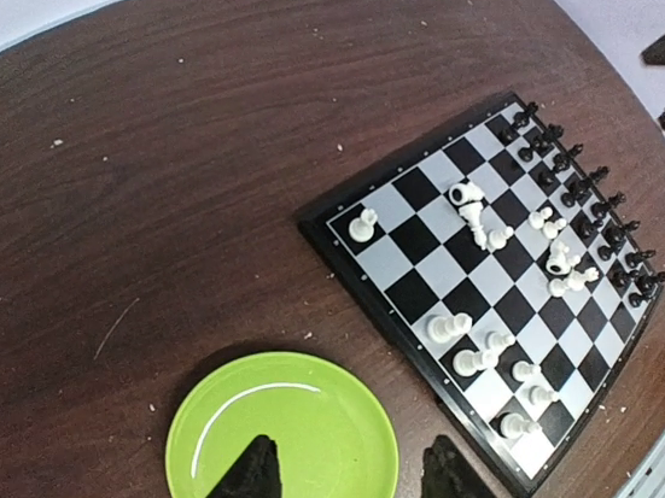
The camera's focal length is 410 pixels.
Work out how far left or right the white pawn at (x=362, y=226) is from the claw. Answer in cm. Just the number. Use signs: + is right.
Answer:
0.7
Is the board at (x=421, y=269) within a radius of 15 cm around the gripper fingertips?
Answer:
No.
How far to go forward till I'm level with the green plate at (x=330, y=428), in cm? Just the number.
Answer:
11.8
Depth reading at the white pawn at (x=362, y=226), in cm? Just the number.
Answer:
28.8
am i left of the green plate at (x=330, y=428)
Answer:
No.
